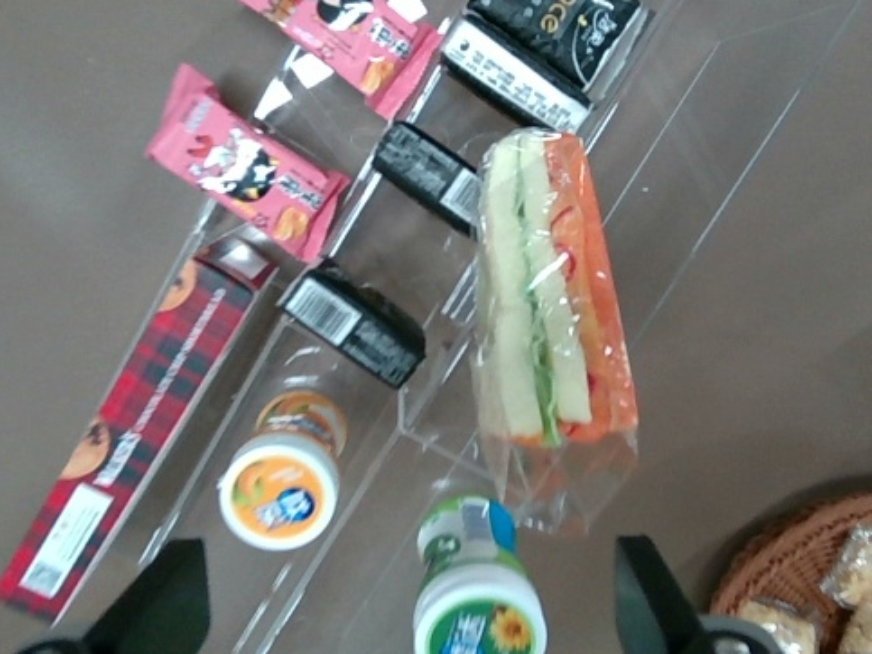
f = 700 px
- Suppose the image is mirrored across its vertical midline. Is the orange-lidded cup at [280, 492] then right or left of centre?
- right
- Which direction should a lid resting on the orange-lidded cup at [280, 492] be shifted in the image to cover the sandwich at [553, 291] instead, right or left?
- right
- If each object's y is its pixel distance from the top edge of the image, which is nearer zero, the orange-lidded cup at [280, 492] or the green-lidded cup at [479, 616]?
- the orange-lidded cup
